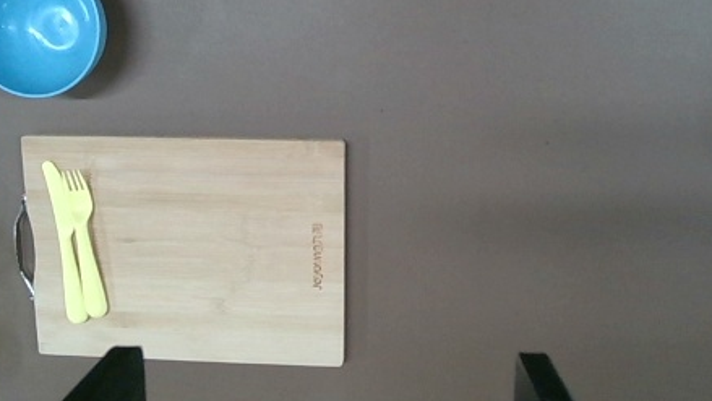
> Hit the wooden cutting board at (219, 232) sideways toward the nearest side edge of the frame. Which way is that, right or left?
left
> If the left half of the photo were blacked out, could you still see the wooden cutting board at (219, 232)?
no
